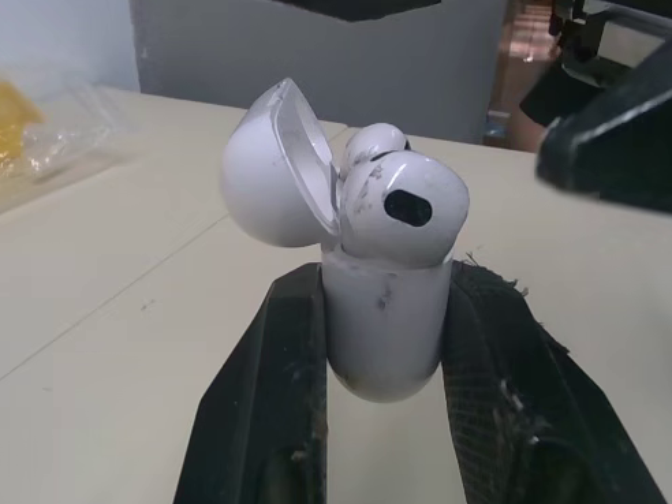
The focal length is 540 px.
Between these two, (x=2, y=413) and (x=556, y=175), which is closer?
(x=556, y=175)

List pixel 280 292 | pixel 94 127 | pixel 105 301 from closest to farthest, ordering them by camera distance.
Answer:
pixel 280 292 → pixel 105 301 → pixel 94 127

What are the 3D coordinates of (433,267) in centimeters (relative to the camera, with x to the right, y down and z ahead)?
(1.4, 0.2, 7.6)

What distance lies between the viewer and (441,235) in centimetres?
7.1

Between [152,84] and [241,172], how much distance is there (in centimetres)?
86.6

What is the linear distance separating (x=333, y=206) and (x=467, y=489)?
4.4cm

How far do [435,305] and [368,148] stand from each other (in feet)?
0.089

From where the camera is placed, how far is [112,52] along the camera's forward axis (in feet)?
2.587

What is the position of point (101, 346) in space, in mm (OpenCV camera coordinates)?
(-118, 47, 272)

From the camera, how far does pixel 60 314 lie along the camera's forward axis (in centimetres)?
29.3

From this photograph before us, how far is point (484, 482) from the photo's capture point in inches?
2.75

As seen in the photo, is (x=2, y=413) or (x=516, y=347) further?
(x=2, y=413)

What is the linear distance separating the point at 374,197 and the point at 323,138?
0.023 meters

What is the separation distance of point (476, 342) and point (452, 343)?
11mm

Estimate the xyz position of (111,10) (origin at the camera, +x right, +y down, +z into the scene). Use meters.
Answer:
(-0.331, -0.356, 0.774)

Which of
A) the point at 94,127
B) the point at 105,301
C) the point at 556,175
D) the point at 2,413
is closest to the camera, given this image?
the point at 556,175

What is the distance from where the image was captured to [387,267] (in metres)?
0.075

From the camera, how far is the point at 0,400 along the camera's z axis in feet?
0.766

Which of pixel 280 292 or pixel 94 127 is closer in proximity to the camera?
pixel 280 292

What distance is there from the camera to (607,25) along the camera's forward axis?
0.111 m

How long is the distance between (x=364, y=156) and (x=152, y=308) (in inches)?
9.78

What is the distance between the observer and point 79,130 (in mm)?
498

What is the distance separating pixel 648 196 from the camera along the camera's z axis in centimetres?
6.0
